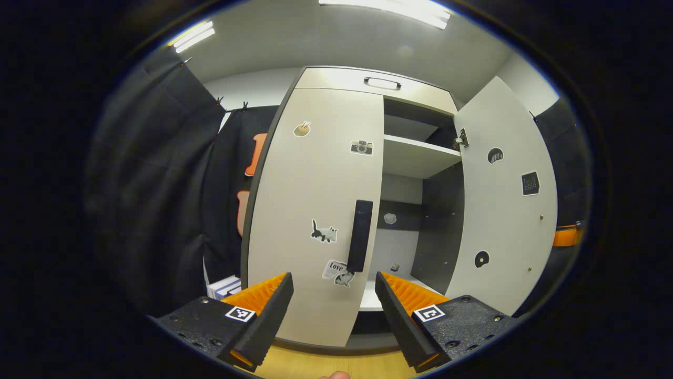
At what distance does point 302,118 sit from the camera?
0.366 meters

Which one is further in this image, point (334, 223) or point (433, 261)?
point (433, 261)

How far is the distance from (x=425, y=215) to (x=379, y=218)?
0.198 meters

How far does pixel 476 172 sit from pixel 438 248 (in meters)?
0.312

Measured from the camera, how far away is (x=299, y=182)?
1.096 feet

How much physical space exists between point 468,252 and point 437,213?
25.3 centimetres

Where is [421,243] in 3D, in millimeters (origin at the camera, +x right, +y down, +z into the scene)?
(353, 242, 601)

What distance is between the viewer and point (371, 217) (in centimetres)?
31.8

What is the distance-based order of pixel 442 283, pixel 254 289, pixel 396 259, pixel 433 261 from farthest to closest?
pixel 396 259 → pixel 433 261 → pixel 442 283 → pixel 254 289

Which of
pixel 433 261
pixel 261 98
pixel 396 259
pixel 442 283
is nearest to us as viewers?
pixel 442 283

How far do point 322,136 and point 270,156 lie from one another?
0.411ft

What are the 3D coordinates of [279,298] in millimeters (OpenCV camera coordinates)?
(-43, 91, 98)

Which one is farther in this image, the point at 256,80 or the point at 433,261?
the point at 256,80

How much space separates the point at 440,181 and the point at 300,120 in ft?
1.683

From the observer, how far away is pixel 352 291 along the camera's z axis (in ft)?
0.959

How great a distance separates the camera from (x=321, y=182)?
1.098 ft

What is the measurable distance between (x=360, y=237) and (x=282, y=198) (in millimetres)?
175

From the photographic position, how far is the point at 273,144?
1.150 feet

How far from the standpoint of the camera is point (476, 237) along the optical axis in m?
0.272

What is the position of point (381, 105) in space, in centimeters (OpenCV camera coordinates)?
(11.9, -25.6, 37.7)

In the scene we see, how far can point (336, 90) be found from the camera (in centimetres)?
39.0

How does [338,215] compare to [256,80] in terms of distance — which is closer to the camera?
[338,215]

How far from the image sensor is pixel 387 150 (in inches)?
16.65
